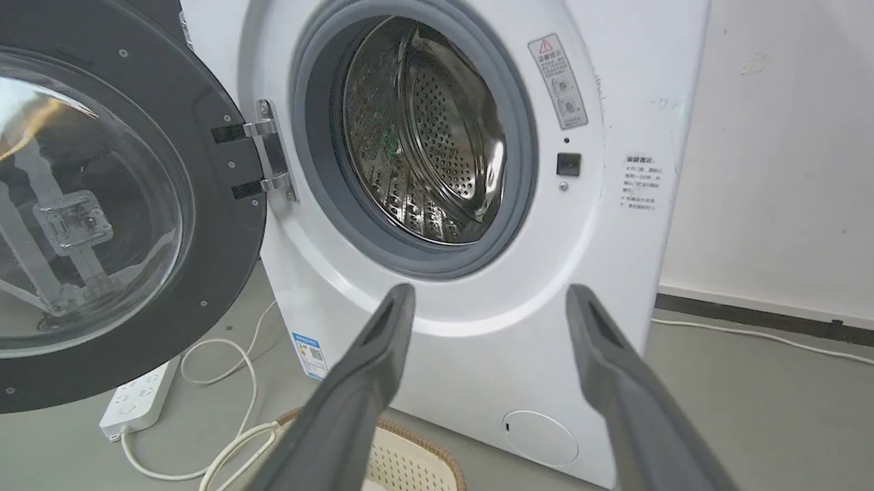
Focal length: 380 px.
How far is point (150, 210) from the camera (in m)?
0.421
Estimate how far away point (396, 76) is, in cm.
59.6
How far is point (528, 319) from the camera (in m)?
0.451
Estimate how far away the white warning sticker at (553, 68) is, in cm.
32.4
